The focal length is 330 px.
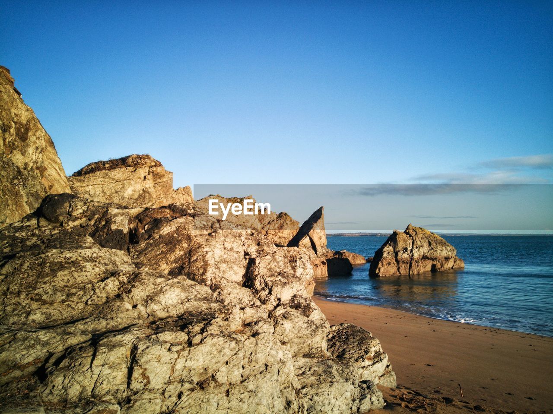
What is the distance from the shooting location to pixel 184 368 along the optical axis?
4332 millimetres

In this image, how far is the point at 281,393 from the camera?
4922 millimetres

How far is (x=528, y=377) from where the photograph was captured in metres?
10.2

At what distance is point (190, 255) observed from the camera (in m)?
6.29

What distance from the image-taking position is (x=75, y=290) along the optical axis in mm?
4938

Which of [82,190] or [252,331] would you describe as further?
[82,190]

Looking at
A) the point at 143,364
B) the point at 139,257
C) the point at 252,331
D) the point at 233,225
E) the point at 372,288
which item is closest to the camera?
the point at 143,364

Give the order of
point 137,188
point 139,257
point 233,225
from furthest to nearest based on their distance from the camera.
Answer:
1. point 137,188
2. point 233,225
3. point 139,257

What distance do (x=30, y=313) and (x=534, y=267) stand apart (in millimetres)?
55831

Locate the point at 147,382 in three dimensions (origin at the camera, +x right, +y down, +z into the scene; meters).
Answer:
(-1.61, 2.19, 4.10)

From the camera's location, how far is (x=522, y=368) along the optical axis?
10867mm

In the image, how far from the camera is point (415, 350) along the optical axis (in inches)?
469

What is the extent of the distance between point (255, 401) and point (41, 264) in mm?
3755

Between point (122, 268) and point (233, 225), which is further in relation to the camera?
point (233, 225)

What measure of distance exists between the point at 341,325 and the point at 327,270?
34.9 m

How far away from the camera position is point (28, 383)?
145 inches

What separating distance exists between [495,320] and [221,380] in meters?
19.0

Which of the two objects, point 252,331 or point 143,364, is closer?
point 143,364

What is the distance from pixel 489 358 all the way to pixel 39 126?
15.1 m

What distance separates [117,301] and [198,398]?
1909mm

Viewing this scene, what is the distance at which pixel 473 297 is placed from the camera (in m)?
24.4

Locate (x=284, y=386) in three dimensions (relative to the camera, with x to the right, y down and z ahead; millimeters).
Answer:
(116, 2742, 5020)

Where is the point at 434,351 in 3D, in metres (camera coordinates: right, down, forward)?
(5.77, 5.26, 11.96)
